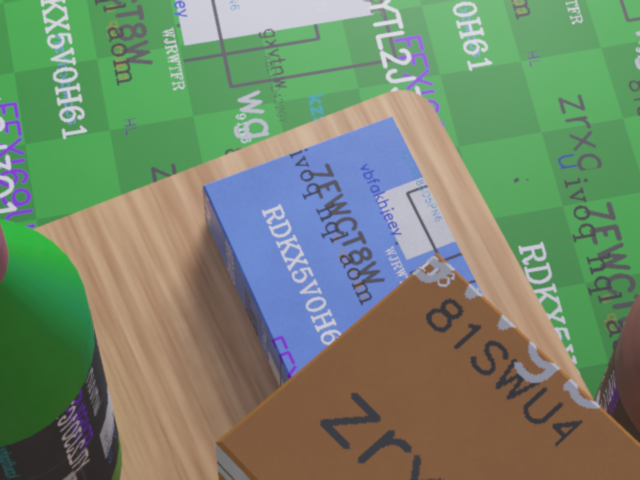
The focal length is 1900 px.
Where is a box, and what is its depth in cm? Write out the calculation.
Location: (325, 238)
Endpoints: (236, 288), (433, 198)
Size in the image = √((433 - 236)² + (288 - 198)²) = 217 px
True size ≈ 7.5 cm
Distance = focal length × true size / size in the image = 1900 × 7.5 / 217 = 65.7 cm
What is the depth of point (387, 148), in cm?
66.7
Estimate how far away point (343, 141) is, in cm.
66.8
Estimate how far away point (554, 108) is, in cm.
70.7
